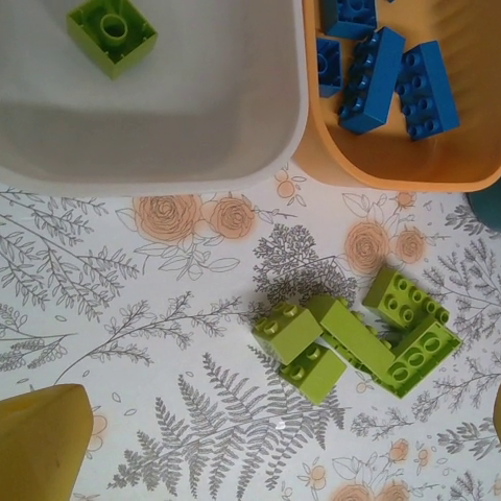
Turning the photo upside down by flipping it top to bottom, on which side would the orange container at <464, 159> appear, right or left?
Right.
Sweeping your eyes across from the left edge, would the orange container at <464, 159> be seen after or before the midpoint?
After.
